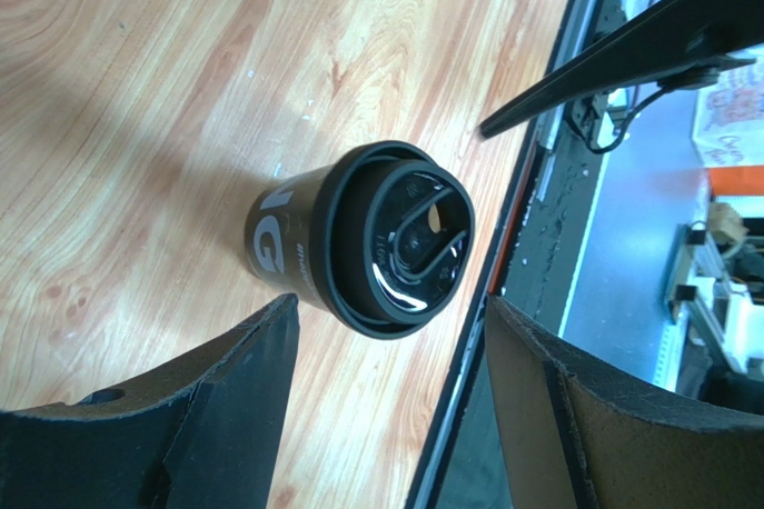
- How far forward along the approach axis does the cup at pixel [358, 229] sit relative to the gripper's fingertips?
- 1.6 in ahead.
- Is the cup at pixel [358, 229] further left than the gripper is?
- Yes.
